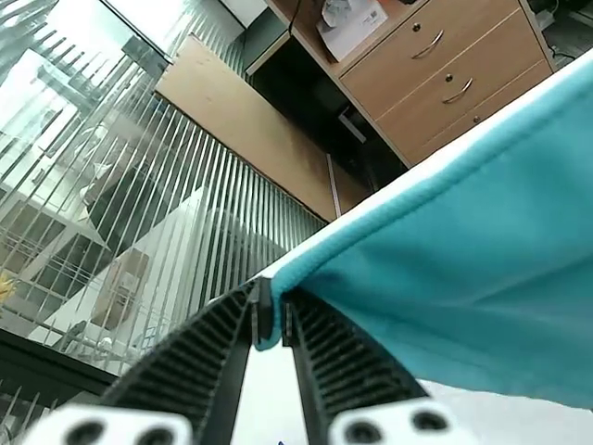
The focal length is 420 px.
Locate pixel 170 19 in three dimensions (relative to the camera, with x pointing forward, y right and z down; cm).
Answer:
(173.2, -51.8, -83.7)

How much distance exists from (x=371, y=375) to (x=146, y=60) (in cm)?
162.9

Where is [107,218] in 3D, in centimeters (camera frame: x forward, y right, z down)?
(106.0, -47.6, -1.3)

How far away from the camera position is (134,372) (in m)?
0.09

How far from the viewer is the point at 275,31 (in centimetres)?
183.4

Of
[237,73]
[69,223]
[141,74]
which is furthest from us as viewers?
[237,73]

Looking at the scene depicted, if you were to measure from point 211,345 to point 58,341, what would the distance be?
2.896ft

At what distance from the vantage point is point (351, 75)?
4.237 ft

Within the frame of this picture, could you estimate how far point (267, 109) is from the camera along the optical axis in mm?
1809

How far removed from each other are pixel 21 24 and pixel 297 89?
1.15m

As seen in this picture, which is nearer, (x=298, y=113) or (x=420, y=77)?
(x=420, y=77)

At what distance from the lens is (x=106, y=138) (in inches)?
46.57

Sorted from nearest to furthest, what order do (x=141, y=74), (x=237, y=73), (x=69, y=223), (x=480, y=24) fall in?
(x=69, y=223) → (x=480, y=24) → (x=141, y=74) → (x=237, y=73)

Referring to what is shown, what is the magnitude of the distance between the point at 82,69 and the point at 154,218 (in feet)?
1.68

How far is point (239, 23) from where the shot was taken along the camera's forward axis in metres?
2.30

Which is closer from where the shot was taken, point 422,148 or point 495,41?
point 495,41

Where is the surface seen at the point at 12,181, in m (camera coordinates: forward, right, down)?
(0.926, -0.627, -0.093)

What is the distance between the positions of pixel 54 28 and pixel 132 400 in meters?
1.49

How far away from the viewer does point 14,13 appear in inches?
45.70

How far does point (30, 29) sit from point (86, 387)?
1.06 metres

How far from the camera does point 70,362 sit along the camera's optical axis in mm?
611

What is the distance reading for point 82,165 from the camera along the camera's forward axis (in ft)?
3.56

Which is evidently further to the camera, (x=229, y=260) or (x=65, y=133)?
(x=229, y=260)
